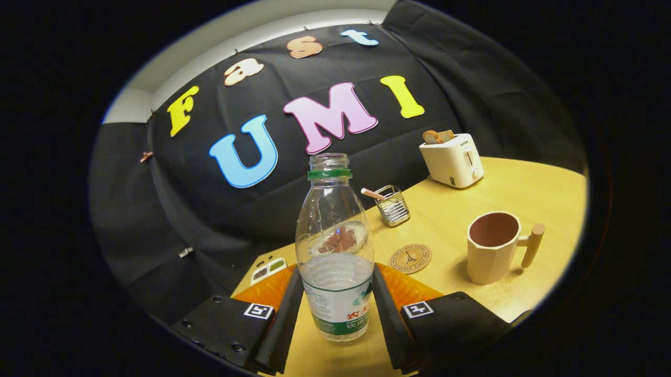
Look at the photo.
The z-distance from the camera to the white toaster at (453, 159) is 42 centimetres.
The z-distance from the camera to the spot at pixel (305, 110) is 63 centimetres.
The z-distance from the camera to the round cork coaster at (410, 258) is 30 centimetres.
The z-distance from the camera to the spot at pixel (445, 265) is 24 centimetres.
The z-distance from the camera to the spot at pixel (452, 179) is 47 centimetres.
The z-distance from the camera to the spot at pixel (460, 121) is 78 centimetres.
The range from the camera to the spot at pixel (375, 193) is 42 centimetres.
